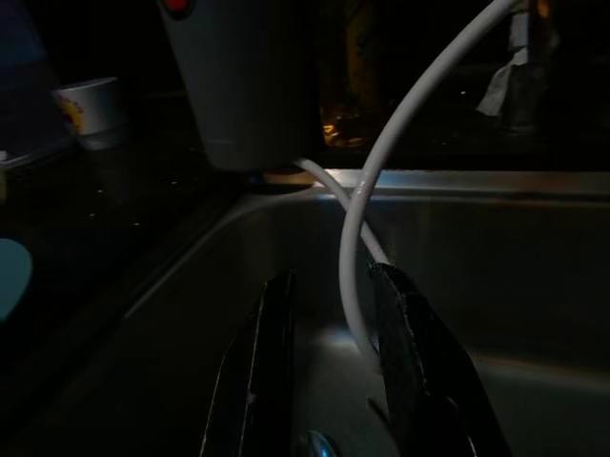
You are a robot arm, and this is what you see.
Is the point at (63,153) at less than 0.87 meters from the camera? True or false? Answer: true
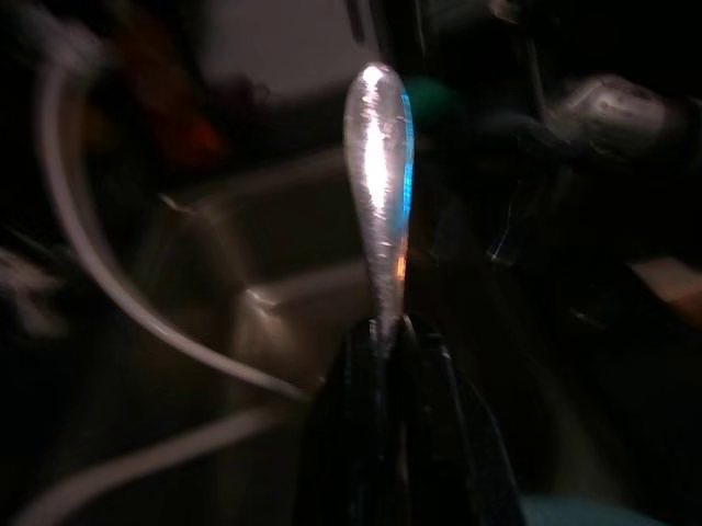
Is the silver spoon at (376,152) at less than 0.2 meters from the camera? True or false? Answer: true
